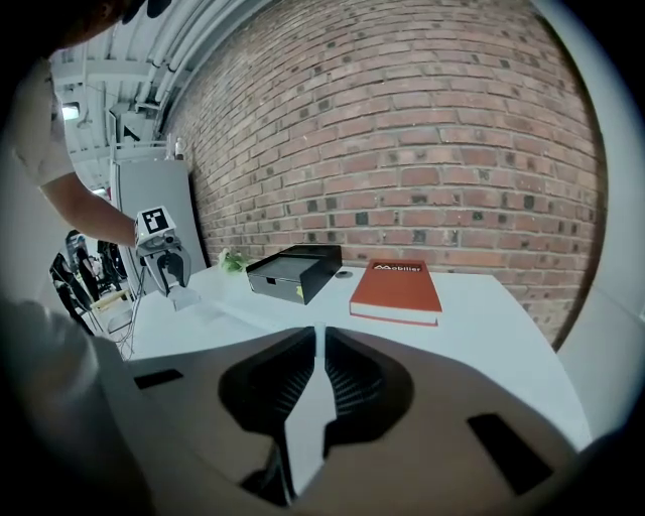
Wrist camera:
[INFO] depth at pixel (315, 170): 49 centimeters
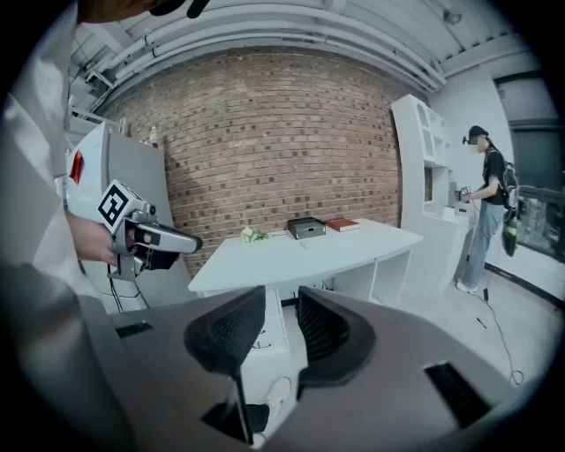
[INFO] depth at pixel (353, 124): 95 centimeters
